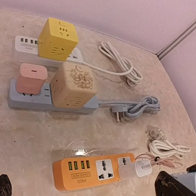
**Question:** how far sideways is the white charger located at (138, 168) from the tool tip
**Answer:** 9.1 centimetres to the right

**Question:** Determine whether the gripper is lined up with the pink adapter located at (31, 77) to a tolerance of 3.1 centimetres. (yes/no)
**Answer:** no

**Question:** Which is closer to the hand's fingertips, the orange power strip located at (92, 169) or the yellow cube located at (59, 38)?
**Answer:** the orange power strip

